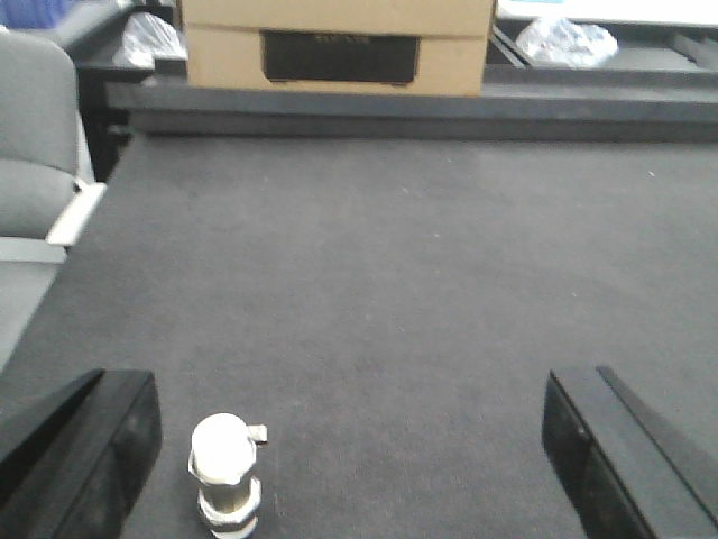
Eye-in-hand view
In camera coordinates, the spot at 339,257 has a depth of 64.0 cm.
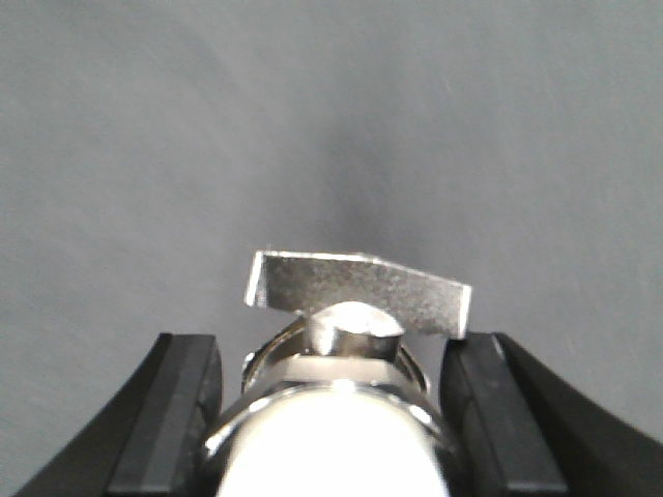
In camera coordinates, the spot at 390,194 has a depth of 44.1 cm.
